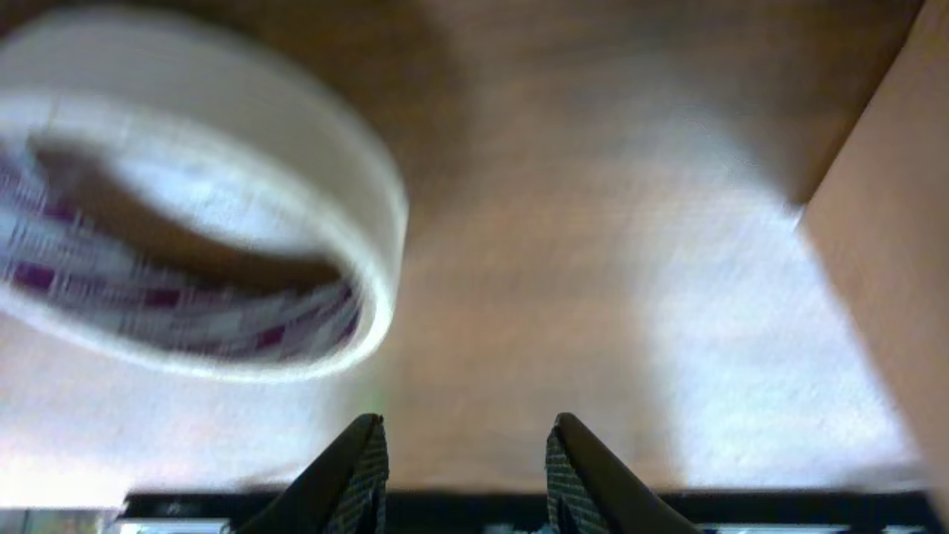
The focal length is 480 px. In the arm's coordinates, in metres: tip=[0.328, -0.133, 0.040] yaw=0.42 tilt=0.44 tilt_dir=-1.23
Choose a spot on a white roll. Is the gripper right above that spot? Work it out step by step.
White roll: pixel (239, 149)
Going straight down, the gripper lands at: (480, 241)
Offset right in the picture ≈ -0.036 m
Offset up in the picture ≈ 0.049 m
Picture right, in the arm's axes = (cos(yaw), sin(yaw)) = (cos(0.42), sin(0.42)) = (0.913, 0.408)
Picture up, in the arm's axes = (-sin(yaw), cos(yaw)) = (-0.408, 0.913)
Move = offset right × picture right + offset up × picture up = -0.036 × (0.913, 0.408) + 0.049 × (-0.408, 0.913) = (-0.053, 0.030) m
New position = tip + move = (0.328, -0.133) + (-0.053, 0.030) = (0.275, -0.103) m
Length of the move = √((-0.053)² + 0.030²) = 0.061 m
Lined up (within 0.02 m)? 0.061 ≥ 0.02, so no
